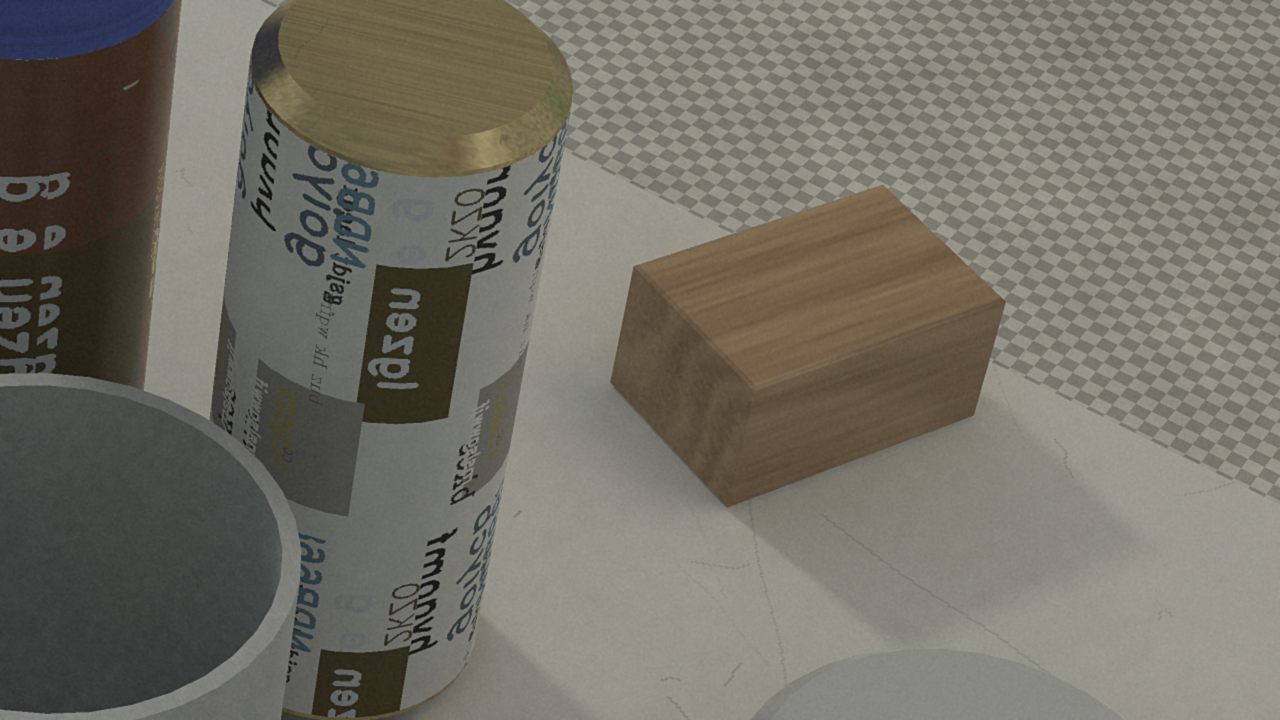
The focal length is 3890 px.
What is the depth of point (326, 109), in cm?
61.8
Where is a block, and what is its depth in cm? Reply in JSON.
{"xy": [805, 343], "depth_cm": 75.4}
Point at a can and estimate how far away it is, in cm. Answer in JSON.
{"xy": [388, 318], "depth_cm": 63.5}
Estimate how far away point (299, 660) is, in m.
0.688
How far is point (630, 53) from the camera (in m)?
2.053
